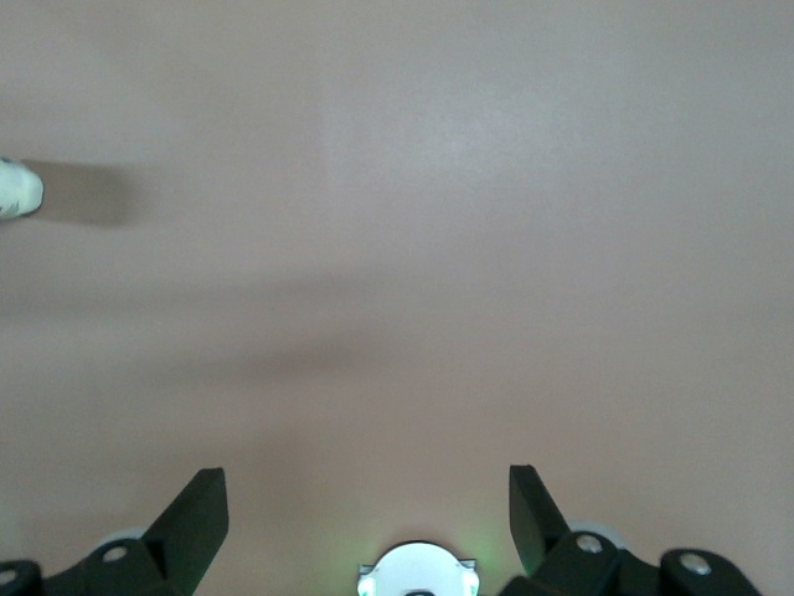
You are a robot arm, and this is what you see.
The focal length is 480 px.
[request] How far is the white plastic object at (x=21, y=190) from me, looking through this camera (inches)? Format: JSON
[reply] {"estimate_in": 24.4}
